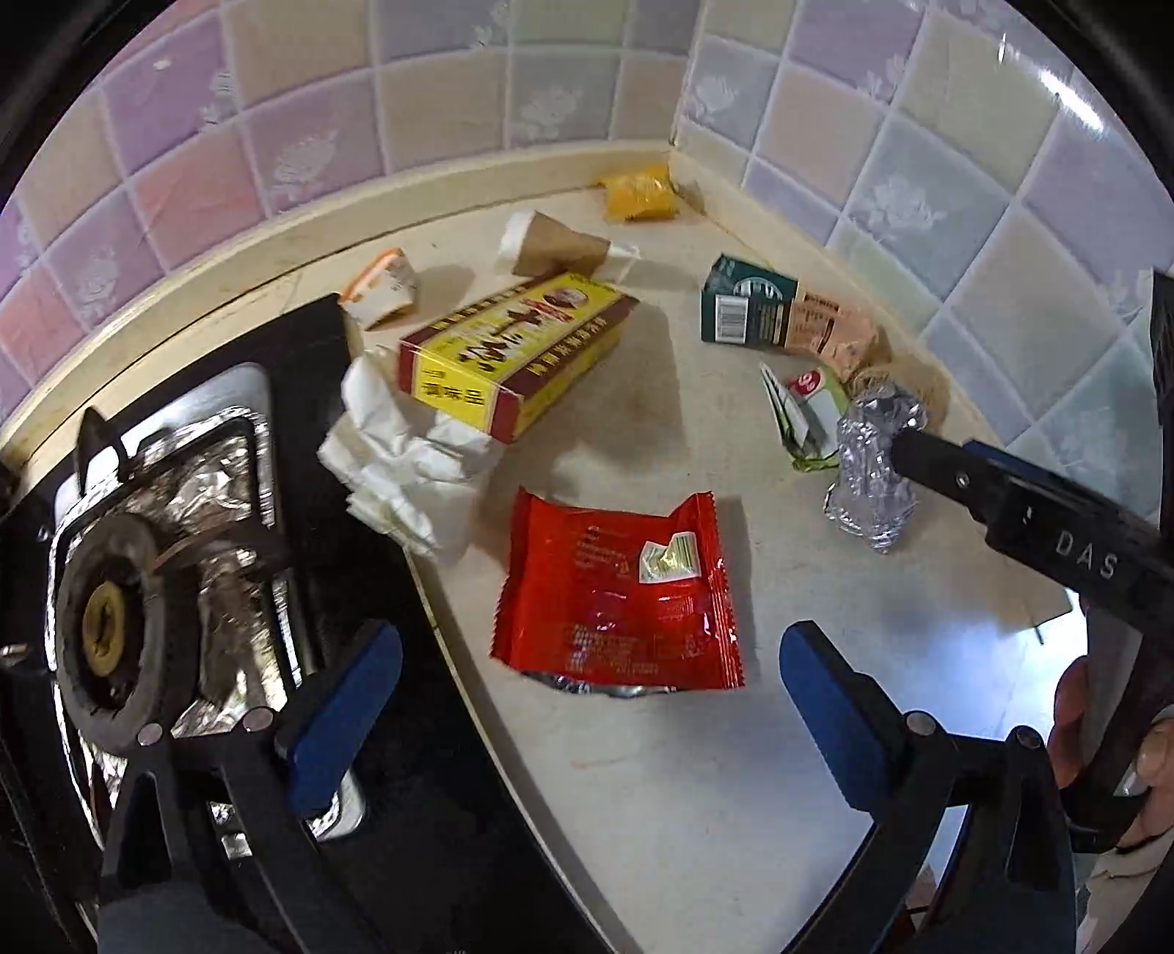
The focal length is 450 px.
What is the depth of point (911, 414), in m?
0.171
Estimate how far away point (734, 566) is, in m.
0.189
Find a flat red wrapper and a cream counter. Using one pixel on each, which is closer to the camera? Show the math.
Flat red wrapper: pixel (617, 580), depth: about 17.4 cm
Cream counter: pixel (705, 771), depth: about 14.8 cm
Compare the depths: 14.8 < 17.4
Closer: cream counter
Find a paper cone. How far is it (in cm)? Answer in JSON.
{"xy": [558, 243], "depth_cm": 22.4}
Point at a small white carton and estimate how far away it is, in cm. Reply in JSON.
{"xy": [382, 287], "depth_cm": 20.6}
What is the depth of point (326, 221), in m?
0.243
